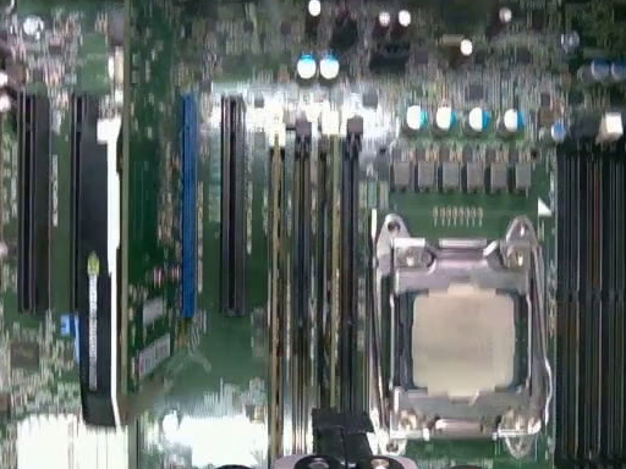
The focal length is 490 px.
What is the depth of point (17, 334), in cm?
20.0
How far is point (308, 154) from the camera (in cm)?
20.0
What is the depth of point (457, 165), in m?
0.20
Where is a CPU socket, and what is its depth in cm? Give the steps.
Location: (461, 373)
Edges: (460, 238), (460, 437)
Span in the image = 437 − 238 = 199 px
Actual span ≈ 8.4 cm
Depth = focal length × actual span ÷ span in the image = 490 × 8.4 ÷ 199 = 20.7 cm
